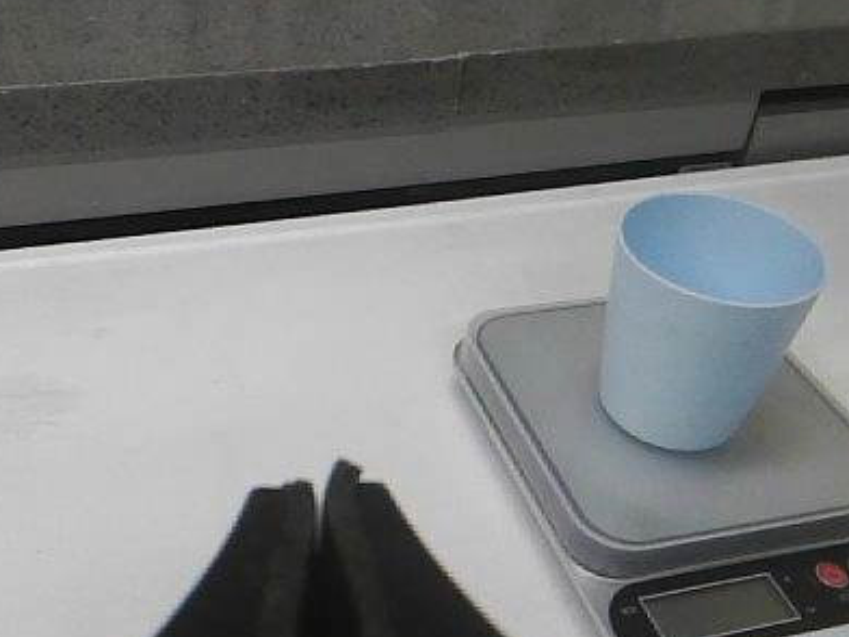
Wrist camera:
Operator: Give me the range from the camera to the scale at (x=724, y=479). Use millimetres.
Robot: 414 millimetres, roughly.
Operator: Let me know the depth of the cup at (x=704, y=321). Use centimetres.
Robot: I'd say 37.3 centimetres.
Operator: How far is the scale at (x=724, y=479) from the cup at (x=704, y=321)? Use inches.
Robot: Looks like 3.0 inches.
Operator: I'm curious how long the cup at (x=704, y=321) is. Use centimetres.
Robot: 10.1 centimetres end to end.
